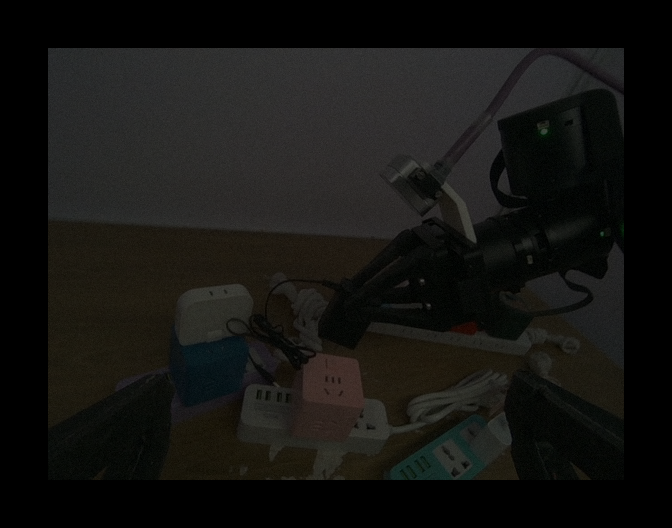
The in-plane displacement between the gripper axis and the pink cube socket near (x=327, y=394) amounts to 0.007 m left and 0.170 m down.
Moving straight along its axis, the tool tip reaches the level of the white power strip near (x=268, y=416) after 0.183 m.
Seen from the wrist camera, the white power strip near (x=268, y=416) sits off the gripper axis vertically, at 0.215 m down.
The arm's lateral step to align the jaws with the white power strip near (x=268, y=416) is 0.067 m left.
